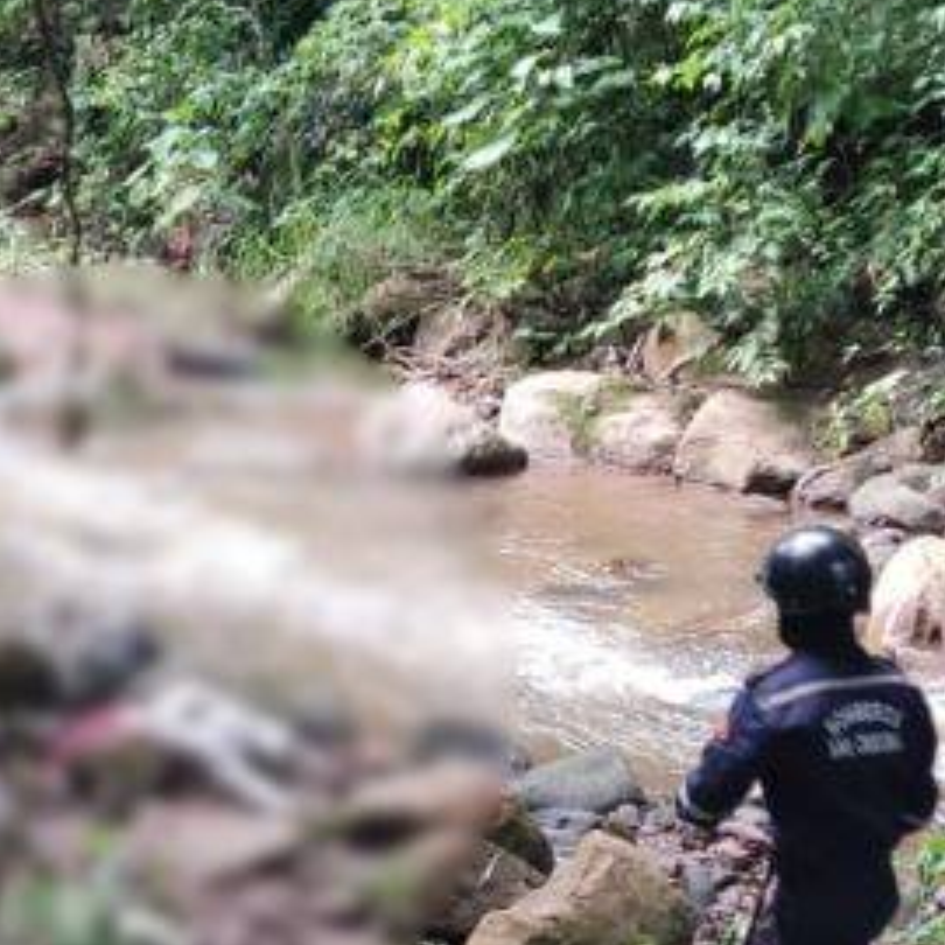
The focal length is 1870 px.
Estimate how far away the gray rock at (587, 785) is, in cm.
535.9
